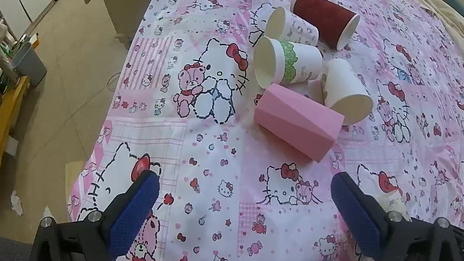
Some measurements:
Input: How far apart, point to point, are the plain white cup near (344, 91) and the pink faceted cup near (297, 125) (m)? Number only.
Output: 0.082
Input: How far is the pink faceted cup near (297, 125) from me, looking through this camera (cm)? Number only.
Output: 21.4
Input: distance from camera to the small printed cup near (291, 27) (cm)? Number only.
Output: 27.9
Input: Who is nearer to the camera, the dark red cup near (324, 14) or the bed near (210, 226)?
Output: bed
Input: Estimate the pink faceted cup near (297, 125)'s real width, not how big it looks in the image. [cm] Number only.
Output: 5.7
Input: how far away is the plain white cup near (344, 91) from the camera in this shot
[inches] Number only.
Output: 9.2
